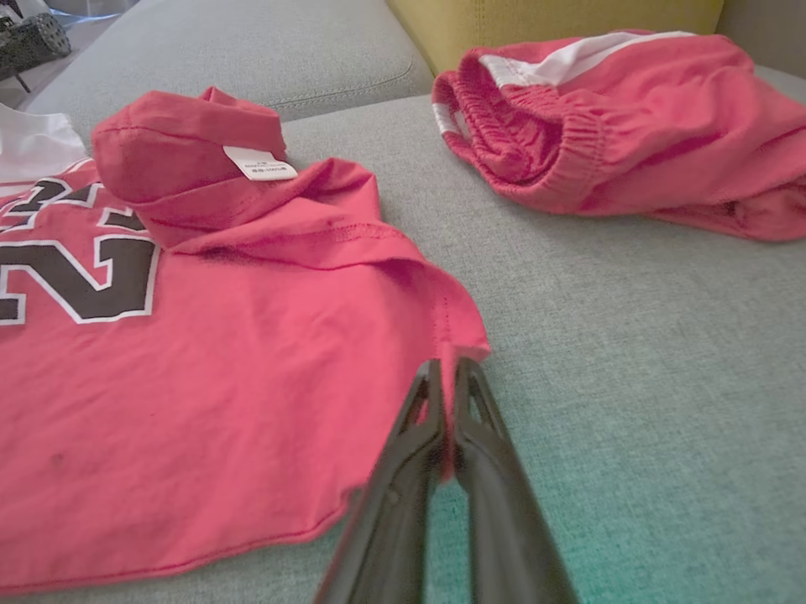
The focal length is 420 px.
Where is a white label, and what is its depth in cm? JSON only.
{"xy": [259, 164], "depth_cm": 19.2}
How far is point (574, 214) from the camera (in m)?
0.187
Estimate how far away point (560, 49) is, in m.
0.211
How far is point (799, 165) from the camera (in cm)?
15.9
